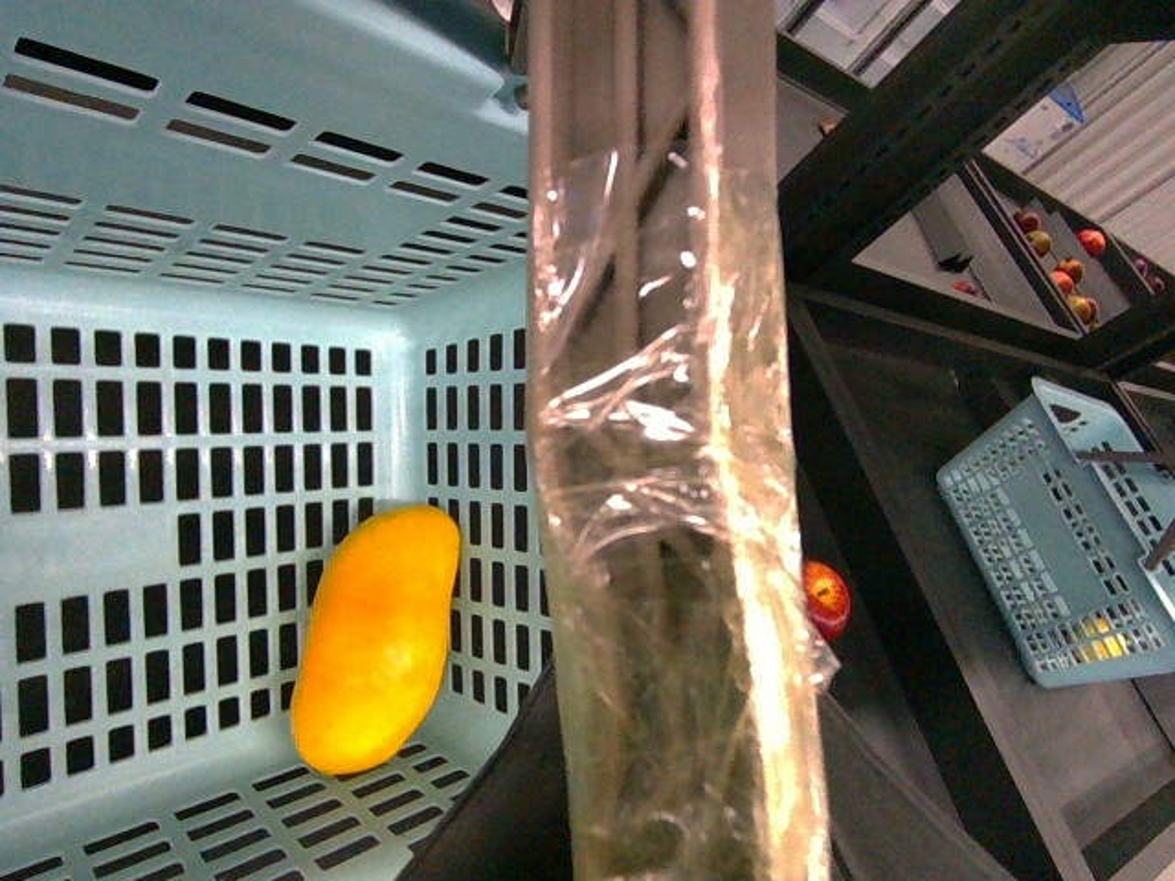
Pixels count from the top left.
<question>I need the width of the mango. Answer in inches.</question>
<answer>2.4</answer>
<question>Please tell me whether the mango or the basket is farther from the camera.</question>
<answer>mango</answer>
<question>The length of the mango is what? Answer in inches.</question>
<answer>4.6</answer>
